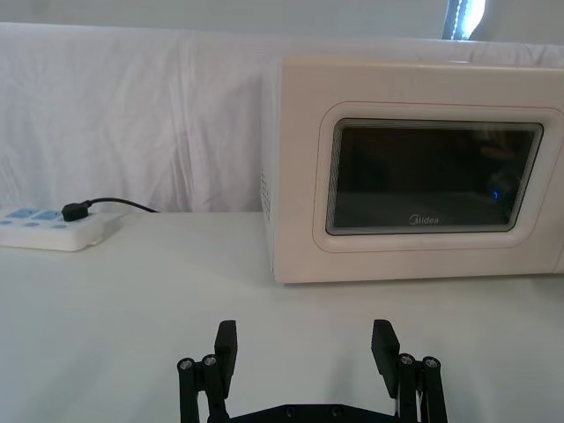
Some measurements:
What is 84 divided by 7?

12

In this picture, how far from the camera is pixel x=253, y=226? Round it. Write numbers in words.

Fifty-eight centimetres

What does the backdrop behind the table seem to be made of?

White fabric

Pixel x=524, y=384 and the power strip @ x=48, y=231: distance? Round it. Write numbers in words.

Fifty-seven centimetres

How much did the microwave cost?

I can't tell its price from the photo.

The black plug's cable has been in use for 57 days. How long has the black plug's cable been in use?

57 days

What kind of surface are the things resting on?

A smooth white tabletop

